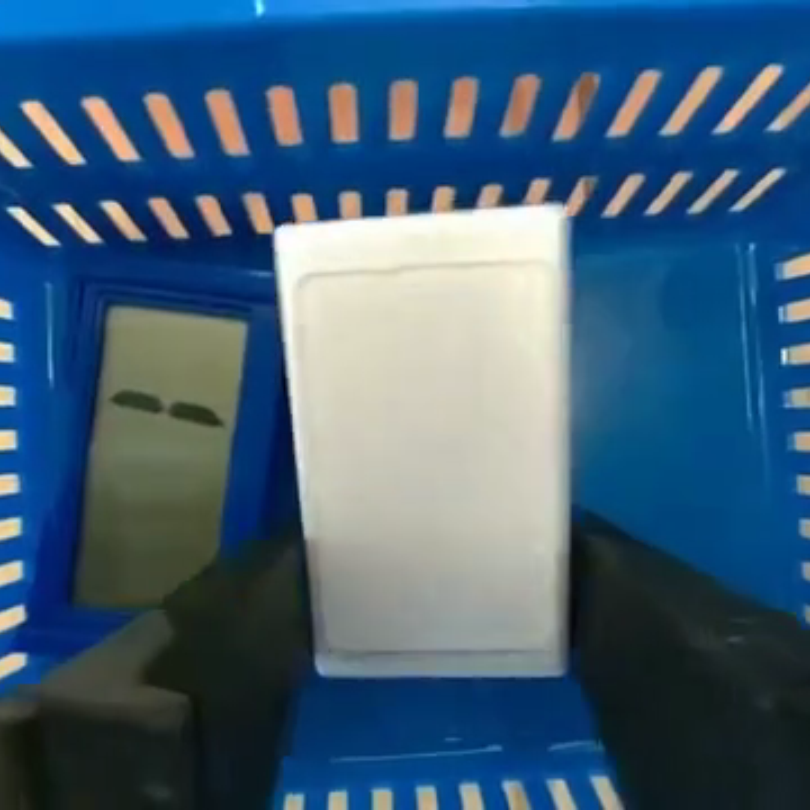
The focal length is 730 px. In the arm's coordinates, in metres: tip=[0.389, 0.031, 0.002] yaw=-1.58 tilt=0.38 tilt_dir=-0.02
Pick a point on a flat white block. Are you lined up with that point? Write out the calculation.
Flat white block: at (424, 439)
Going straight down, the gripper lands at: (438, 538)
Error right in the picture ≈ -0.003 m
Error up in the picture ≈ 0.015 m
Picture right, in the arm's axes = (cos(yaw), sin(yaw)) = (cos(-1.58), sin(-1.58)) = (-0.009, -1.000)
Picture up, in the arm's axes = (-sin(yaw), cos(yaw)) = (1.000, -0.009)
Move = error right × picture right + error up × picture up = -0.003 × (-0.009, -1.000) + 0.015 × (1.000, -0.009) = (0.015, 0.003) m
New position = tip + move = (0.389, 0.031) + (0.015, 0.003) = (0.404, 0.034) m
Distance to move = √(0.015² + 0.003²) = 0.015 m
Lined up (within 0.02 m)? 0.015 < 0.02, so yes
